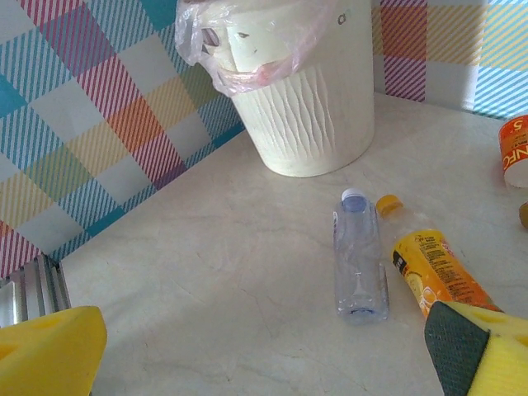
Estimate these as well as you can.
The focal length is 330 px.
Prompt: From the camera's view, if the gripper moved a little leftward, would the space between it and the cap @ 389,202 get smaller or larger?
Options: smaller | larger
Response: larger

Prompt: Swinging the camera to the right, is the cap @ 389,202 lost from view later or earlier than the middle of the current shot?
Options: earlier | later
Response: later

